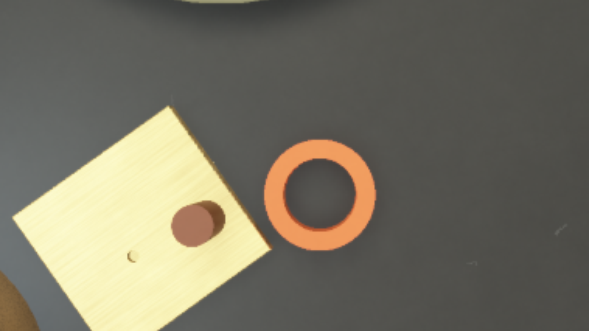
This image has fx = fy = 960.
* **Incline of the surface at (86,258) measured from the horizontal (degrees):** 0
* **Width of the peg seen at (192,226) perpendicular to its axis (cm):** 1.7
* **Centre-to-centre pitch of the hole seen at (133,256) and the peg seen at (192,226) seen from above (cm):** 3.6
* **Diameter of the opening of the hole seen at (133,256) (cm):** 0.5
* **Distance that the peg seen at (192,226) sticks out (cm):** 4.2
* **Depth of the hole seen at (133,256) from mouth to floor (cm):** 0.5
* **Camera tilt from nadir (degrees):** 2
